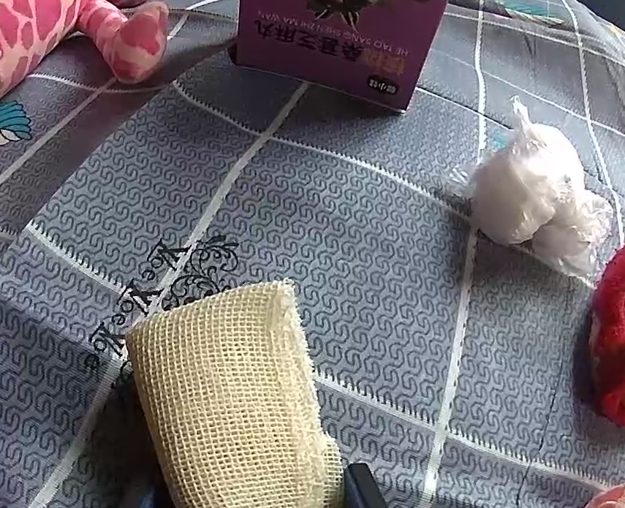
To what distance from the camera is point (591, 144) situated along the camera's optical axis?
0.297 meters

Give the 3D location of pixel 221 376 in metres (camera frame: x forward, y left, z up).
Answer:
(0.104, 0.022, -0.029)

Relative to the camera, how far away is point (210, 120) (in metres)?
0.204

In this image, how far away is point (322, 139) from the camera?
0.700 feet

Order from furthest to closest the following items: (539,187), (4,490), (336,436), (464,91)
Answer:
(464,91) > (539,187) > (336,436) > (4,490)

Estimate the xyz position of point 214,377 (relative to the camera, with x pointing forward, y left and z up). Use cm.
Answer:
(10.3, 2.4, -3.0)

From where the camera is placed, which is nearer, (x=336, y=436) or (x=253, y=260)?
(x=336, y=436)

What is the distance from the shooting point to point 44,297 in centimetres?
12.4

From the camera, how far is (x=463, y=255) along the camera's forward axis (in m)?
0.187

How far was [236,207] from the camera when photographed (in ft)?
0.570

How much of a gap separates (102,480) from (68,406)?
0.024 metres

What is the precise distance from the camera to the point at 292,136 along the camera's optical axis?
21.1 cm

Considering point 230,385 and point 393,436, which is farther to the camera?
point 393,436

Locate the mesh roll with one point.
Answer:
(240,451)

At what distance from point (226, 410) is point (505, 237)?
142mm

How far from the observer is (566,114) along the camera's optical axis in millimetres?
319

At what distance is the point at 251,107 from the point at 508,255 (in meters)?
0.142

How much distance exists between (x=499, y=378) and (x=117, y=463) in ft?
0.435
